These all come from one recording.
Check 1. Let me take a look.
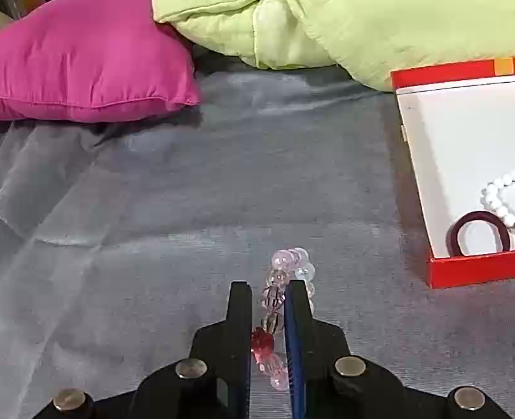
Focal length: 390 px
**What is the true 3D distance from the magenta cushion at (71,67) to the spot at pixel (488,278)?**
51.1 cm.

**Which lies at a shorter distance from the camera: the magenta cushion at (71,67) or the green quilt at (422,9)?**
The green quilt.

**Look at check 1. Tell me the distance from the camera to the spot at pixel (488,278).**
21.5 cm.

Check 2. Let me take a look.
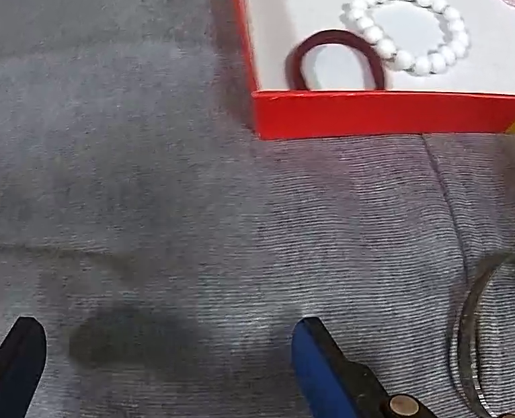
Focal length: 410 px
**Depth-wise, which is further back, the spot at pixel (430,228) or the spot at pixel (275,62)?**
The spot at pixel (275,62).

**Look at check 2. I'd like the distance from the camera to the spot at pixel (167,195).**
15.1 cm.

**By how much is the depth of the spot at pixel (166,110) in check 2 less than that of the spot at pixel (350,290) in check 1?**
7.3 cm.

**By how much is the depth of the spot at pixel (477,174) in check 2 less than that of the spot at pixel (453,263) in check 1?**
5.4 cm.

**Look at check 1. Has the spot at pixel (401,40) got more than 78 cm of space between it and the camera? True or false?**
False.

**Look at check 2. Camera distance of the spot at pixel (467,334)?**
12.8 cm.

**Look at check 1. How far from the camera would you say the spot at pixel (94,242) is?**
35.9 cm.

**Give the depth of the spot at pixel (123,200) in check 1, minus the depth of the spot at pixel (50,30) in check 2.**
20.5 cm.

